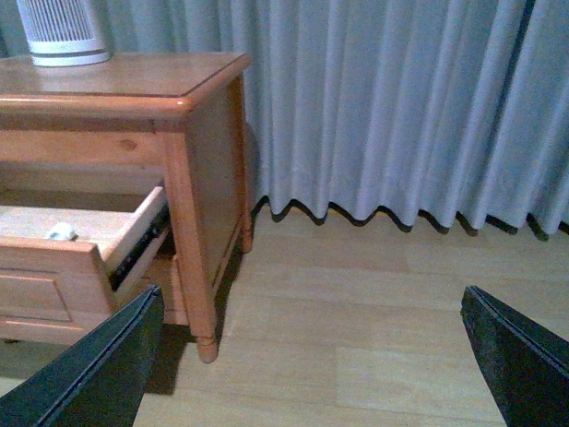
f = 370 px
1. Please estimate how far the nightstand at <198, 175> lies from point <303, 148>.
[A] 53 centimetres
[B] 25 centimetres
[A]
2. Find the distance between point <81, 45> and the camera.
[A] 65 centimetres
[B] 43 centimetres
[A]
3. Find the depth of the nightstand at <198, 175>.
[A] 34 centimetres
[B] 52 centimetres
[B]
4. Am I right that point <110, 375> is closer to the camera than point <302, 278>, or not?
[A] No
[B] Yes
[B]
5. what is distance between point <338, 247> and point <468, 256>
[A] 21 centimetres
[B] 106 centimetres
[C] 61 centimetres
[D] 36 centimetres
[D]
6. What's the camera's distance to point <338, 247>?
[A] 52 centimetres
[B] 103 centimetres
[B]
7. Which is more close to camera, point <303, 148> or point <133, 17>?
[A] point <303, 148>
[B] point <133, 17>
[B]
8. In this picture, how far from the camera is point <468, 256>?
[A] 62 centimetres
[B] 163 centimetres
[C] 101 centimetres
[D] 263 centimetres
[C]
